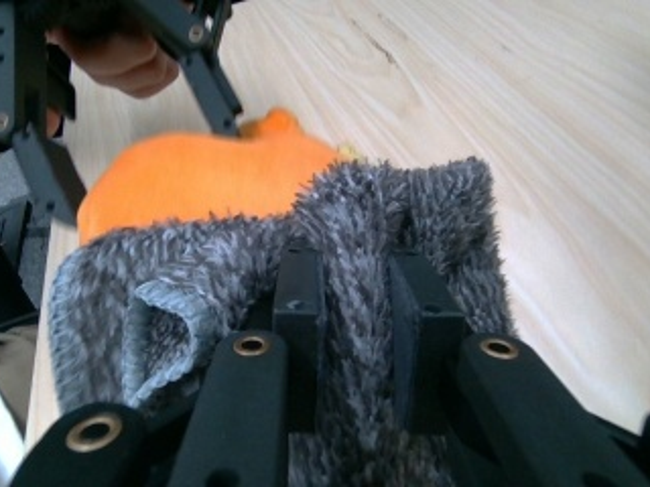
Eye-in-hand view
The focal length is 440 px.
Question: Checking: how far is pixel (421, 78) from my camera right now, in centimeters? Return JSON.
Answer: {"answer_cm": 32.8}

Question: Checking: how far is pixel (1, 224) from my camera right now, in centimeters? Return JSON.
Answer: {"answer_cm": 124.3}

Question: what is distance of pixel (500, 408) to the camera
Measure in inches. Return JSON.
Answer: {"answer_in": 2.2}

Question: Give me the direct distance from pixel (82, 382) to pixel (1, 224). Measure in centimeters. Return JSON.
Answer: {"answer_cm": 147.0}

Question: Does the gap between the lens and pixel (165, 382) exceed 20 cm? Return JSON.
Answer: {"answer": false}

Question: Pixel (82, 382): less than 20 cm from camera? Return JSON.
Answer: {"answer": true}

